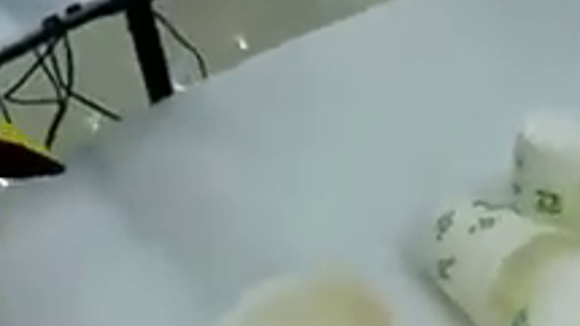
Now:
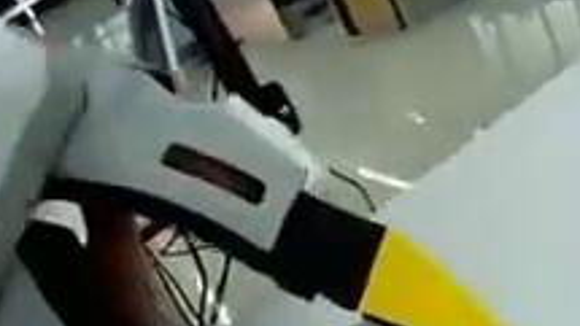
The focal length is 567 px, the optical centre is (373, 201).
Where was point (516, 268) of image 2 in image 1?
[325, 124]
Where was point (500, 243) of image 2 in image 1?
[314, 107]
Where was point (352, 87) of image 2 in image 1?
out of view
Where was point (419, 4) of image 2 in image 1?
out of view
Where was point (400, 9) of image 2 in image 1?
out of view
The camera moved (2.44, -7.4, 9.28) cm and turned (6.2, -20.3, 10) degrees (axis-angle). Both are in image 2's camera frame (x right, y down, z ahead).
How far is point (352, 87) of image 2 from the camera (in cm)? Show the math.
Match in image 1: out of view, so can't triangulate
Depth by eye ≈ 384.0 cm
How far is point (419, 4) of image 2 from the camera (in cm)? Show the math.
Match in image 1: out of view, so can't triangulate
Depth by eye ≈ 443.7 cm
